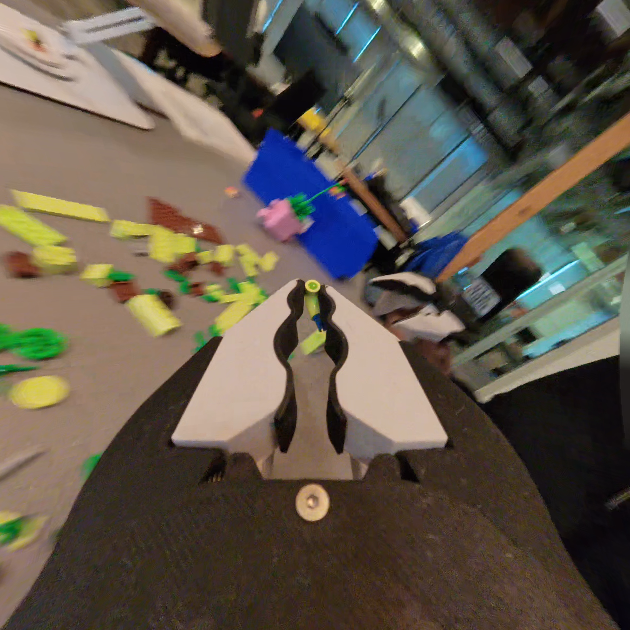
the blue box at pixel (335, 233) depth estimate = 51.6 cm
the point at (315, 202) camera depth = 50.4 cm
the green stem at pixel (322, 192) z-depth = 44.9 cm
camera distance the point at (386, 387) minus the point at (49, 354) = -6.9 cm
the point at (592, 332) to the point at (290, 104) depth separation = 42.9 cm
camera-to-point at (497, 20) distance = 326.0 cm
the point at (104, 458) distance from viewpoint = 6.1 cm
